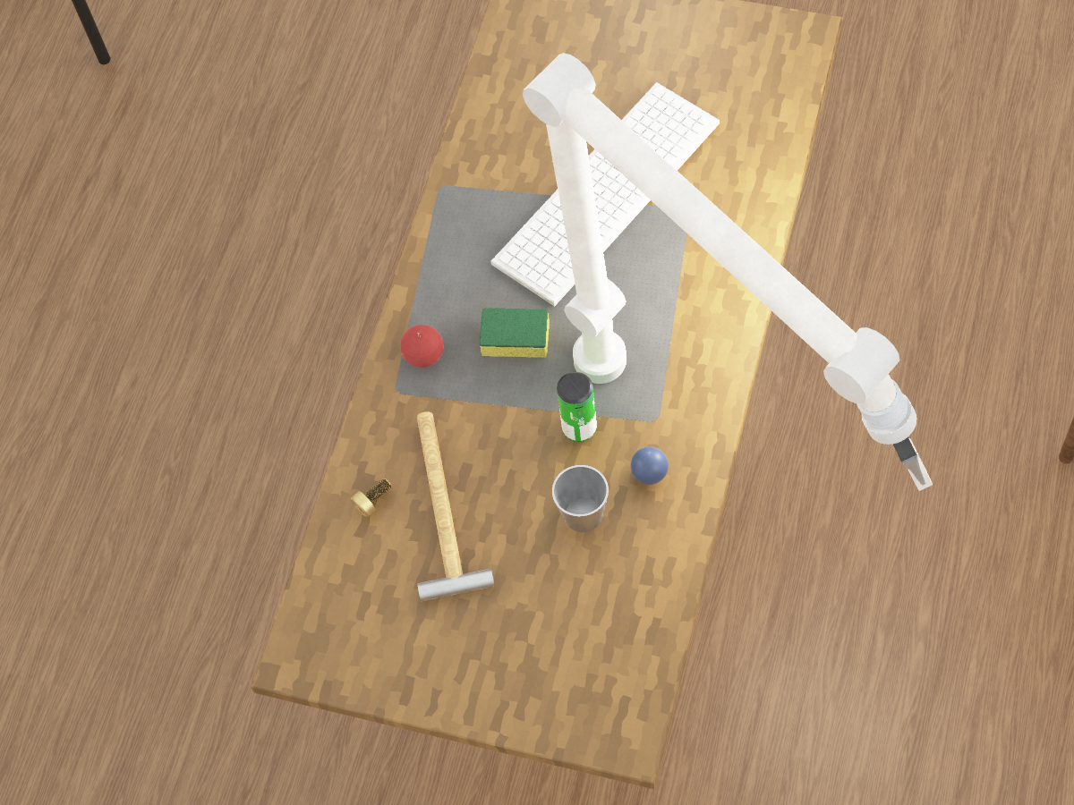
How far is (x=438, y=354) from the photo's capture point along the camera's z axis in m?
3.002

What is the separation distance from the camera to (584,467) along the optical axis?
2.840 meters

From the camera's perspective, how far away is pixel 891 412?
7.776 feet

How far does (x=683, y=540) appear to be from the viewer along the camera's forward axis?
286.8 centimetres

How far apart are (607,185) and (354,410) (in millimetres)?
554

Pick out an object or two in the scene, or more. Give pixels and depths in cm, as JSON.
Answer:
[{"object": "cup", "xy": [581, 496], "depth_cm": 290.5}, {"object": "can", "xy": [576, 406], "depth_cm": 284.6}]

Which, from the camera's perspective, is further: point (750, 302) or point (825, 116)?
point (825, 116)

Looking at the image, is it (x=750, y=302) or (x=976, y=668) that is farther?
(x=976, y=668)

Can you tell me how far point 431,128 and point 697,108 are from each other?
1.212 meters

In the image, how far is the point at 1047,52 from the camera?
4.278 metres

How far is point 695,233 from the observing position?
236.1 cm

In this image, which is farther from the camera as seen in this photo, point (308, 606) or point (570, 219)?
point (308, 606)

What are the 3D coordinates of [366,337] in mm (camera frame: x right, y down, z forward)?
(-357, -136, 4069)

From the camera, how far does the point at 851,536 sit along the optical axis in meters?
3.785

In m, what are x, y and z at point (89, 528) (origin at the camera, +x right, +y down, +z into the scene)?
(-0.901, 0.253, 3.912)

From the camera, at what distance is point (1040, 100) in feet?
13.847

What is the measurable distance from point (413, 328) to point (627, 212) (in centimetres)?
40.5

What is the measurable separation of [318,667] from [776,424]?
4.571ft
